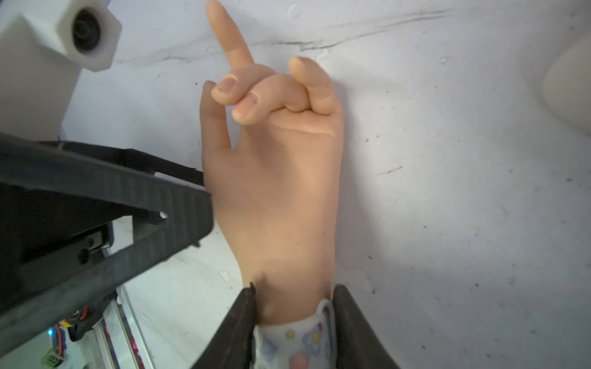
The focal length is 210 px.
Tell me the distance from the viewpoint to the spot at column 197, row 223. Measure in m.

~0.074 metres

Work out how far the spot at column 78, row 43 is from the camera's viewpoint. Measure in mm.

~74 millimetres

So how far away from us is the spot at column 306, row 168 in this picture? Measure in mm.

~106 millimetres

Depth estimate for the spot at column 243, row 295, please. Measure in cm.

~8.3 centimetres

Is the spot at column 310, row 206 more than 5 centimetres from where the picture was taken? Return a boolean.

True

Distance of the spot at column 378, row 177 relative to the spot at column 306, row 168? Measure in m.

~0.048 metres

